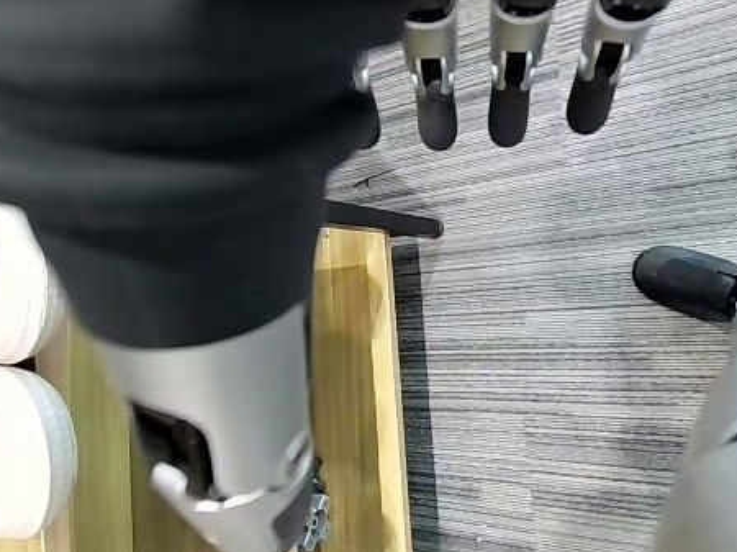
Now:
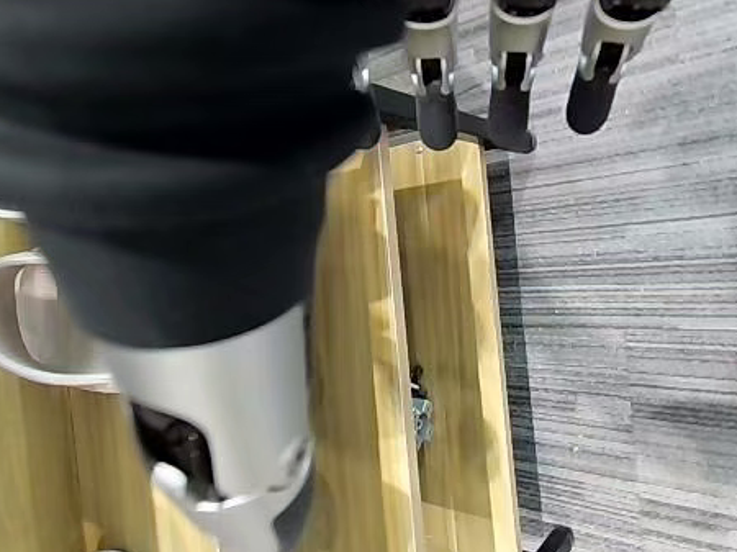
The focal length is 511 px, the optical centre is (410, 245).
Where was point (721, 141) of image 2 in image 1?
[604, 239]
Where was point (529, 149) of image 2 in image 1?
[437, 235]
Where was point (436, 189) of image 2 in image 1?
[342, 273]
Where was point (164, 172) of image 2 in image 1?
on the gripper
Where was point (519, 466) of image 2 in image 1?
out of view
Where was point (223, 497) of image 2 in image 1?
on the gripper
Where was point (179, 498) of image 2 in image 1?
on the gripper
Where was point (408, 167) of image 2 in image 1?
hidden
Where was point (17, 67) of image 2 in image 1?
on the gripper
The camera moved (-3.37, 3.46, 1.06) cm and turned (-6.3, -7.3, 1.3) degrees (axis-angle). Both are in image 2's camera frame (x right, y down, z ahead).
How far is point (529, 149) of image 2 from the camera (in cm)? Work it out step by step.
Match in image 1: (437, 235)
Lens distortion: small
With the camera's turn undone = (437, 235) rotated by (6.3, 7.3, -1.3) degrees = (503, 176)
Shift in y = 176 - 149 = 27 px
Pixels from centre = 176 - 245 = -69 px
Depth = (focal length * move down - pixels from centre * move ahead) / shift = (511 * 3.46 - (-69) * 1.06) / 27 = (1768.06 - (-73.14)) / 27 = 1841.2 / 27 = 68.2 cm
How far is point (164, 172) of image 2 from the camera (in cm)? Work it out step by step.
Match in image 1: it moves with the camera, so can't triangulate
Depth ~ 4.8 cm
